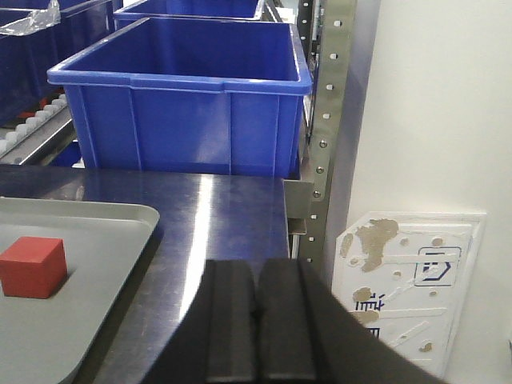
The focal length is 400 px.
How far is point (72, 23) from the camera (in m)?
0.955
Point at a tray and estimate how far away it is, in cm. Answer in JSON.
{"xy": [132, 229], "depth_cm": 41.0}
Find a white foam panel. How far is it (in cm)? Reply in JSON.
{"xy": [416, 280], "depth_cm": 82.9}
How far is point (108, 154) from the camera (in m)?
0.574
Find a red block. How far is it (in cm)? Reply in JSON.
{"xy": [33, 267], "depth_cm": 29.6}
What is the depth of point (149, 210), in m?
0.419
